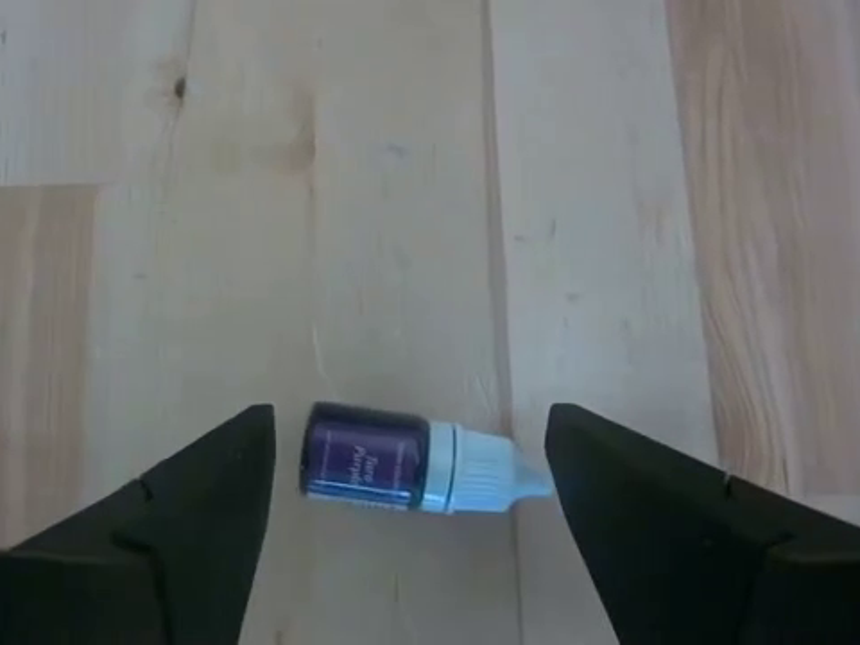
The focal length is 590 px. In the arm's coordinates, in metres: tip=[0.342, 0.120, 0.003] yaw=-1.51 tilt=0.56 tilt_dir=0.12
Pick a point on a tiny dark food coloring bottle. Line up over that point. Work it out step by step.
Tiny dark food coloring bottle: pixel (369, 455)
Where the gripper would land: (411, 427)
Error right in the image ≈ -0.008 m
Error up in the image ≈ -0.006 m
Image right, in the arm's axes = (cos(yaw), sin(yaw)) = (cos(-1.51), sin(-1.51)) = (0.061, -0.998)
Image up, in the arm's axes = (-sin(yaw), cos(yaw)) = (0.998, 0.061)
Move = error right * image right + error up * image up = -0.008 * (0.061, -0.998) + (-0.006) * (0.998, 0.061) = (-0.006, 0.008) m
New position = tip + move = (0.342, 0.120) + (-0.006, 0.008) = (0.336, 0.128) m
Distance to move = sqrt((-0.006)^2 + 0.008^2) = 0.010 m
Lined up before moving (within 0.02 m)? 0.010 < 0.02, so yes
